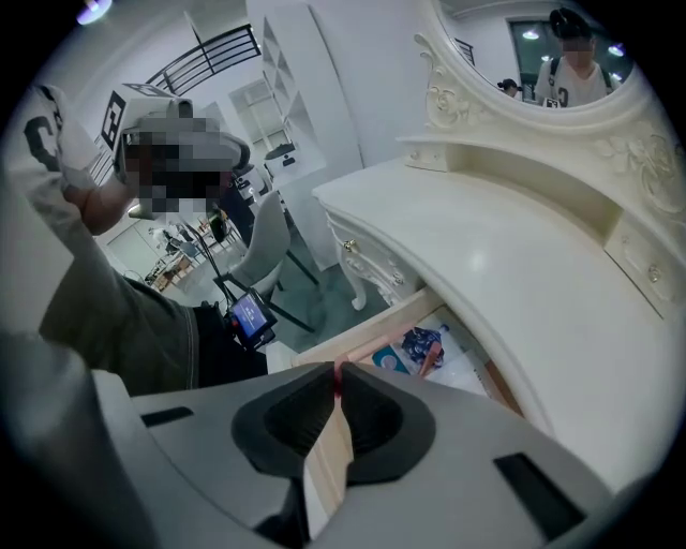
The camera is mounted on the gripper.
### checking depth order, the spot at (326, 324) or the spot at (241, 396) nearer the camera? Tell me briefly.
The spot at (241, 396).

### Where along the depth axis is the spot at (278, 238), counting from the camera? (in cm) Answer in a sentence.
Its depth is about 68.5 cm.

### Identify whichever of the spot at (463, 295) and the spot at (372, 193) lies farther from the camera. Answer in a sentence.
That would be the spot at (372, 193).

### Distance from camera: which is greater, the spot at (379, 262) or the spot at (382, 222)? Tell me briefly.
The spot at (379, 262), by depth.

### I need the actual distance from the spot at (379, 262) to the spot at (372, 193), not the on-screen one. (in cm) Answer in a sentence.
My estimate is 16.1 cm.

